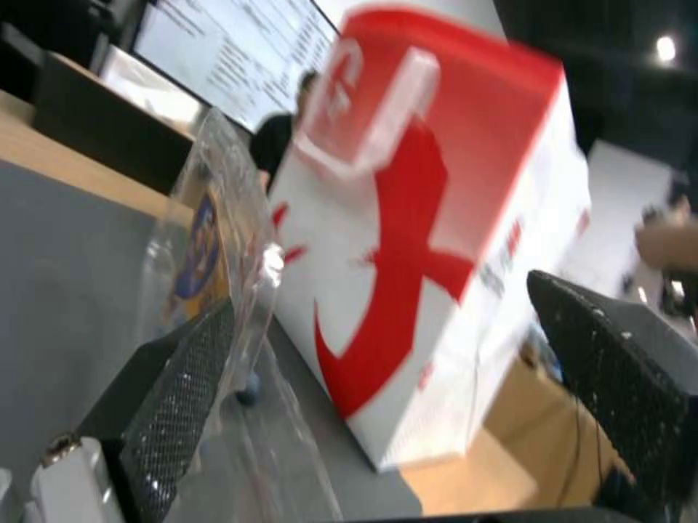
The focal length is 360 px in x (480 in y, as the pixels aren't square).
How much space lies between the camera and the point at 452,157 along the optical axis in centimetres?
28.3

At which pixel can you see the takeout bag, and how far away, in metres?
[436,240], 0.283 metres

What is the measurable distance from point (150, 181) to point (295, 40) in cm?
263.4

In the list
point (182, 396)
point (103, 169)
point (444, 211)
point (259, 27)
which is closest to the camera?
point (182, 396)

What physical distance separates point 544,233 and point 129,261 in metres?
0.38

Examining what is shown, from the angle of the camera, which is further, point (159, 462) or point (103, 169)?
point (103, 169)

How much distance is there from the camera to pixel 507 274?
0.977 feet

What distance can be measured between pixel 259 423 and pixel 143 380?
185 mm

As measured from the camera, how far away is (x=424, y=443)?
321 millimetres

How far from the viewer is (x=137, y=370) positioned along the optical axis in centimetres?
7.9

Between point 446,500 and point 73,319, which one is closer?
point 73,319

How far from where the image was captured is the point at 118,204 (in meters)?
0.39

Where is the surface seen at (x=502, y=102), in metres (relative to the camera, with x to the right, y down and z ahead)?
(0.116, -0.095, 0.267)

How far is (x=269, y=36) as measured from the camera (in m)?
2.68

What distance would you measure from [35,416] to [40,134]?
39.8 cm

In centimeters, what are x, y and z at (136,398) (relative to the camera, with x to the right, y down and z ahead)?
(-4.3, 2.0, 7.0)

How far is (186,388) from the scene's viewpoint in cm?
8.4

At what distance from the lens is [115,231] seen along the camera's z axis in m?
0.34
